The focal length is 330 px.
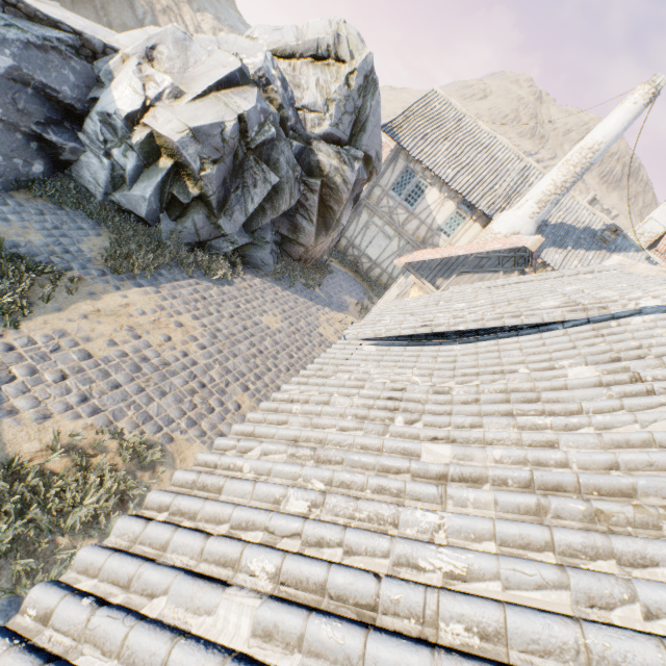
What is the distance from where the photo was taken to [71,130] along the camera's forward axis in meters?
8.18

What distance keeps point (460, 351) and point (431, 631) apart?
9.47ft

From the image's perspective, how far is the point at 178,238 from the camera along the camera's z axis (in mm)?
9273

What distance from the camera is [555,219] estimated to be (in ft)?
49.3

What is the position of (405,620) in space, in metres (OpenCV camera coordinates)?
(0.24, 0.95, 1.10)

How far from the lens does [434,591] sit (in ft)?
3.71

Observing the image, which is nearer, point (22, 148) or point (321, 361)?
point (321, 361)

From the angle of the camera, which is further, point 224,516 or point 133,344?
point 133,344

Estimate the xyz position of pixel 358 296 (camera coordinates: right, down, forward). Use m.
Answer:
(1.17, -1.69, 15.22)

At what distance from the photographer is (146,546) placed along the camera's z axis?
5.12 feet

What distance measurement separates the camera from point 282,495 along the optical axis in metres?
1.72

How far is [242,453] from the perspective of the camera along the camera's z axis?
2227mm

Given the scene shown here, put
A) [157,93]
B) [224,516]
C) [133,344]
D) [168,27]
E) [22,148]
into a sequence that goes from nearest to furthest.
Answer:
[224,516] → [133,344] → [22,148] → [157,93] → [168,27]

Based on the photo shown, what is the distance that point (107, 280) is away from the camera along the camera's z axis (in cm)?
693

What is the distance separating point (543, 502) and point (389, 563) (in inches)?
28.8

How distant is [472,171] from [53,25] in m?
14.8

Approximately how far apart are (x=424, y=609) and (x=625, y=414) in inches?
66.0

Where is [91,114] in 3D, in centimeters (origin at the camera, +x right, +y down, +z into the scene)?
(-601, -542, 827)

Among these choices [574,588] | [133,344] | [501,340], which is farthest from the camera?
[133,344]

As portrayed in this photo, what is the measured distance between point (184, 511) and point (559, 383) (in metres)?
2.64

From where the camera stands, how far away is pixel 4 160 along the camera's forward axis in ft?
22.4

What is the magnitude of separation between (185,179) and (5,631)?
9850mm

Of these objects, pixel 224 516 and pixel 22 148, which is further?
pixel 22 148
